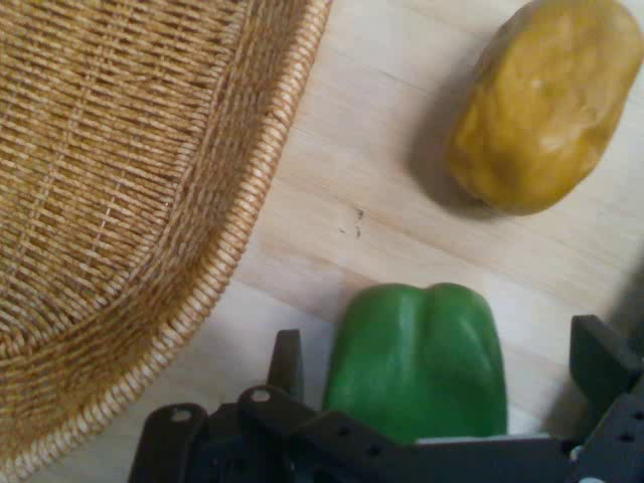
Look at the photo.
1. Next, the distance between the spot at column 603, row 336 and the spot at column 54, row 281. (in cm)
20.6 cm.
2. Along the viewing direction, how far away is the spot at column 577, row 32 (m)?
0.217 m.
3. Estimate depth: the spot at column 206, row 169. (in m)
0.255 m.
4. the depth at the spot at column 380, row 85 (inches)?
10.5 in.
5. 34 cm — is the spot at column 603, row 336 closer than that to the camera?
Yes.
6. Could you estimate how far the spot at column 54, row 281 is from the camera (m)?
0.253 m.
